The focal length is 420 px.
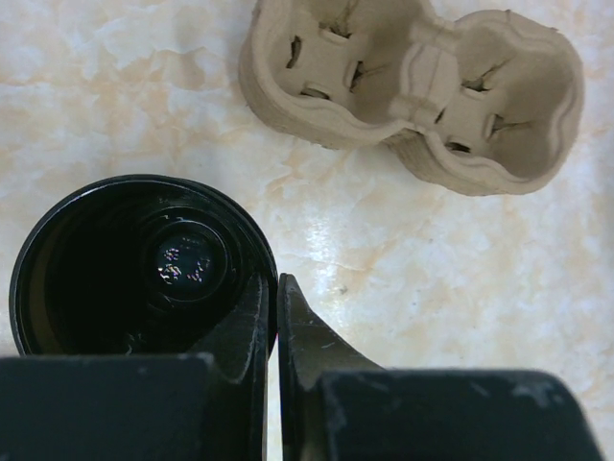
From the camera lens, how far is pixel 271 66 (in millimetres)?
236

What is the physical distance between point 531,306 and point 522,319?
15 millimetres

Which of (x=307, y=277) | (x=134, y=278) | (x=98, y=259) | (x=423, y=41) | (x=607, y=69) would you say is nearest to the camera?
(x=98, y=259)

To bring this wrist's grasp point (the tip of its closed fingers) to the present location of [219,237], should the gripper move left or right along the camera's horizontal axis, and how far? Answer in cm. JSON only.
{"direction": "left", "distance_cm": 3.3}

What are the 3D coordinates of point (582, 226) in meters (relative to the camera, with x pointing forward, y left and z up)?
(0.411, -0.260, 0.004)

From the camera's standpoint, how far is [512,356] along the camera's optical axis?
39.4 centimetres

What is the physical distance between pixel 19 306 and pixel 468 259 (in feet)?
1.10

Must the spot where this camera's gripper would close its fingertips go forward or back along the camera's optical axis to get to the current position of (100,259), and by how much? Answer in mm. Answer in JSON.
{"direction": "forward", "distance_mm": 25}

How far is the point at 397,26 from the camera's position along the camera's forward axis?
263mm

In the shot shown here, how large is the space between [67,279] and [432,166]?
216mm

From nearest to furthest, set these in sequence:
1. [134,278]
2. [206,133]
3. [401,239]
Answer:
[134,278], [206,133], [401,239]

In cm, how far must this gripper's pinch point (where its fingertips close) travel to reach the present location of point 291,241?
16.7

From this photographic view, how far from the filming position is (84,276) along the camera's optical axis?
6.56 inches

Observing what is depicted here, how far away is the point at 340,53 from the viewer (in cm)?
27.8

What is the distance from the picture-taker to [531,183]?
273mm

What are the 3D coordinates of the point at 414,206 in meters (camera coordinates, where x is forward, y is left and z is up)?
(0.349, -0.088, 0.019)

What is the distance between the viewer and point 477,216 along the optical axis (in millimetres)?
370

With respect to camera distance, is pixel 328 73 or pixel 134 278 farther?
pixel 328 73

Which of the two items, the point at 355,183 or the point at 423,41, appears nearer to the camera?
the point at 423,41

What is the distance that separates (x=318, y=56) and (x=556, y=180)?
0.26 m

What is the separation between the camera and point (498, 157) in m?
0.30

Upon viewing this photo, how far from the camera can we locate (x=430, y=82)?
0.825 feet

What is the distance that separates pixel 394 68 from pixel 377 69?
1.6 centimetres

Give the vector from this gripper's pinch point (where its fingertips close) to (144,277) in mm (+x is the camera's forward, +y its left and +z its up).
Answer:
(50, 68, -4)

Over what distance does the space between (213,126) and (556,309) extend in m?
0.36

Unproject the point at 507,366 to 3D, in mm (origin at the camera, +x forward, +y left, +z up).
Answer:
(393, -183, -124)

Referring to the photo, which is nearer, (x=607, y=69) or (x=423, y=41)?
(x=423, y=41)
